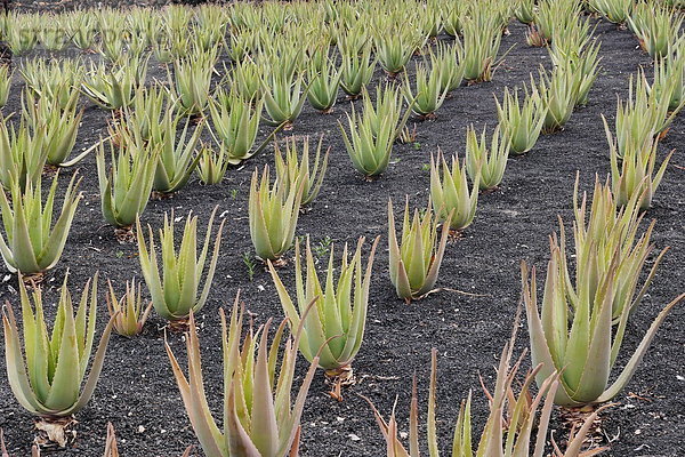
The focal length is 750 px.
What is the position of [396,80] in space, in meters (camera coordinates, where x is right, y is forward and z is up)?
(0.34, 4.67, 0.92)

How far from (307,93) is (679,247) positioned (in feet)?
6.74

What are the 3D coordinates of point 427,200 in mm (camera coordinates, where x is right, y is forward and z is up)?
(312, 2758, 103)

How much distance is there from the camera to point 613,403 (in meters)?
1.41

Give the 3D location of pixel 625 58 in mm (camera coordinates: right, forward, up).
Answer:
(1830, 4871, 1098)

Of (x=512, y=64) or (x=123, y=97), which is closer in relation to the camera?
(x=123, y=97)

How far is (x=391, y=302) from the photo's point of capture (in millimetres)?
2084

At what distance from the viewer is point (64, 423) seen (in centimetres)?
156

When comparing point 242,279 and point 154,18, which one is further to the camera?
point 154,18

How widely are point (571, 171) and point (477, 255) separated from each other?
33.9 inches

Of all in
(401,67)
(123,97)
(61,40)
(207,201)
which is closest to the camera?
(207,201)

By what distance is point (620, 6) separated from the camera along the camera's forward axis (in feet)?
18.5

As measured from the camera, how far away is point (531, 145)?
3.09 metres

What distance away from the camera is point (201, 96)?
3.74 m

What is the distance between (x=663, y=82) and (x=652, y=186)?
88cm

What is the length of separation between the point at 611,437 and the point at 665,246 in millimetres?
995

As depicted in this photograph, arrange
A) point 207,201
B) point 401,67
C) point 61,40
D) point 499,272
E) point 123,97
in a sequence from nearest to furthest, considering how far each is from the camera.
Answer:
point 499,272 < point 207,201 < point 123,97 < point 401,67 < point 61,40

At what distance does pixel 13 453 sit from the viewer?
151cm

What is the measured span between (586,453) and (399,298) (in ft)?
3.32

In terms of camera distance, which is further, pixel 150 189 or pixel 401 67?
pixel 401 67

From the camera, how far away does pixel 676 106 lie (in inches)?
134

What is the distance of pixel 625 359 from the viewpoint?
1.77 m

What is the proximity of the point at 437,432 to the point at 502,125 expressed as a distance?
5.46ft
